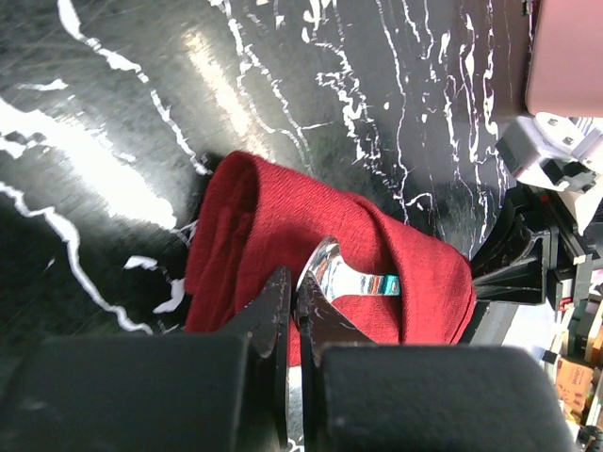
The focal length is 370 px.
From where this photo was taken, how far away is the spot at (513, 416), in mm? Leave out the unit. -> 30
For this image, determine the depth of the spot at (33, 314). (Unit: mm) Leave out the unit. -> 114
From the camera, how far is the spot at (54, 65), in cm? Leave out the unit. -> 10.5
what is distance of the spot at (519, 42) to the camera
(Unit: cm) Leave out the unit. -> 35.9
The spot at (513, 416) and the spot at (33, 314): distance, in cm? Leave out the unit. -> 13.2
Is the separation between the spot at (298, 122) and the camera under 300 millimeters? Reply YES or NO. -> YES.
